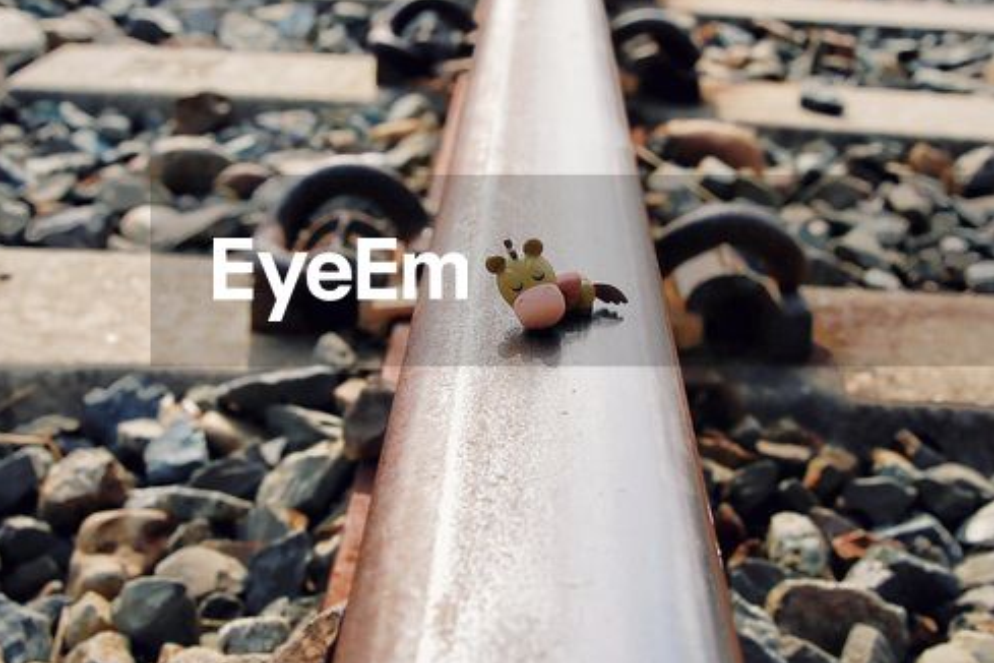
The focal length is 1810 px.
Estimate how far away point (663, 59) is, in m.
1.07
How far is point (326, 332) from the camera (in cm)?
74.2
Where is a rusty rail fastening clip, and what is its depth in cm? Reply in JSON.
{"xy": [334, 230], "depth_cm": 76.6}
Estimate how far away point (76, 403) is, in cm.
70.8
